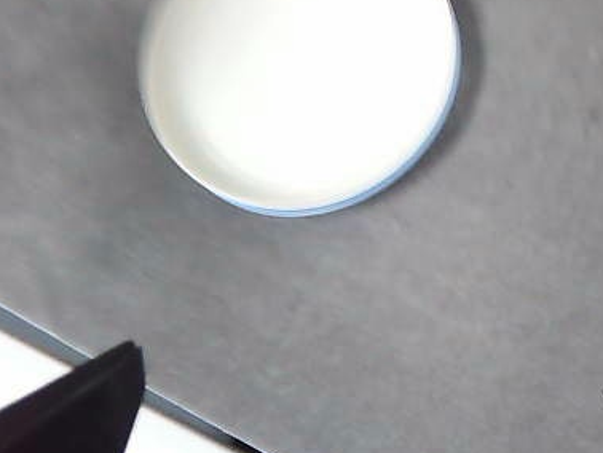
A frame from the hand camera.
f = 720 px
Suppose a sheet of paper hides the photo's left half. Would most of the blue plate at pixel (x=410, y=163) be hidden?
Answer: no
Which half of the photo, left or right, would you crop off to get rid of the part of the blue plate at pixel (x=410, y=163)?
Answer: right
